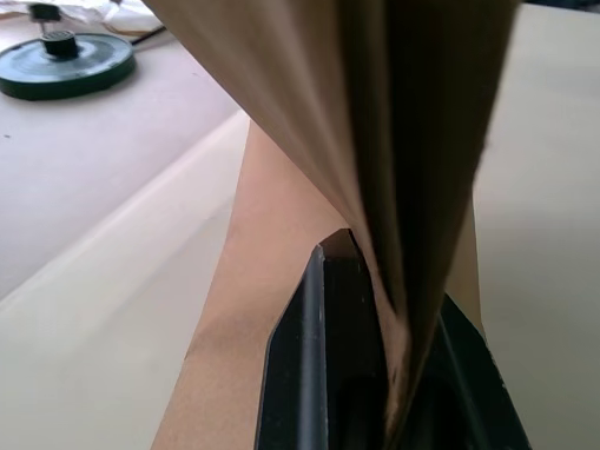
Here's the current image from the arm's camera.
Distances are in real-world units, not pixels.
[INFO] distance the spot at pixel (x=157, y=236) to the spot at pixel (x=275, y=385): 201 mm
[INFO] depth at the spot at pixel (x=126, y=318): 209 mm
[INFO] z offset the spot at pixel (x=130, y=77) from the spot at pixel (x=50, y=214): 135 mm
